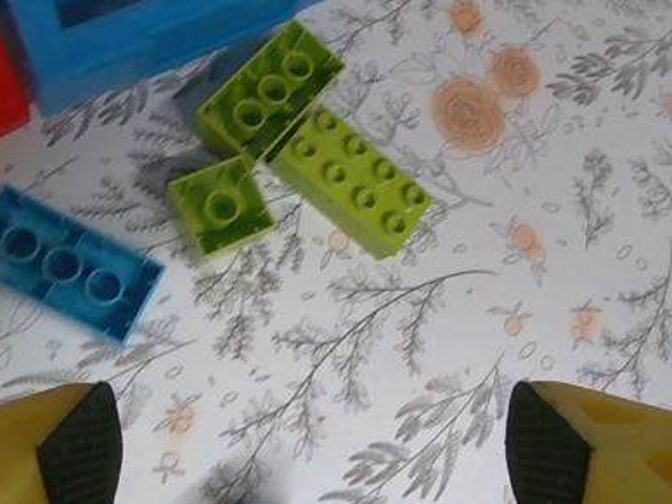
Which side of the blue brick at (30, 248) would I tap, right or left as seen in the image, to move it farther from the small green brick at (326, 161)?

Right.

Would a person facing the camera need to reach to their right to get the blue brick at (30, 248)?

Yes.

